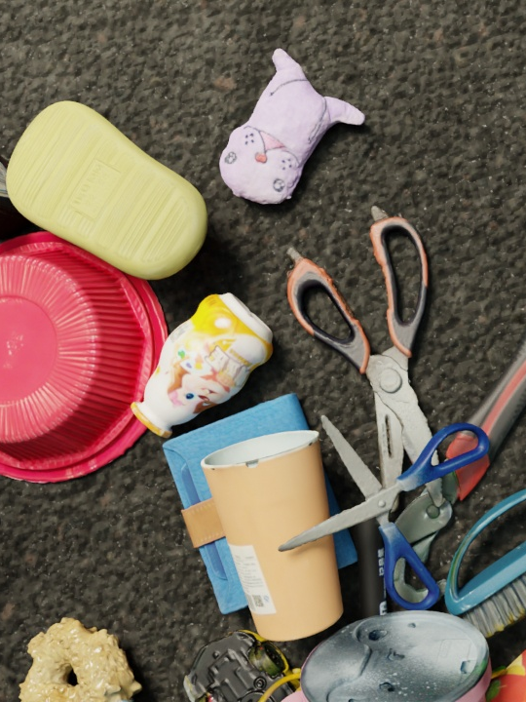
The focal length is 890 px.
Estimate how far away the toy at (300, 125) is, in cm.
66.4
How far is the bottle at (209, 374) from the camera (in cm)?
64.1
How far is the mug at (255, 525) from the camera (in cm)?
58.7
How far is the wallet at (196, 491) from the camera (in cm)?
64.2
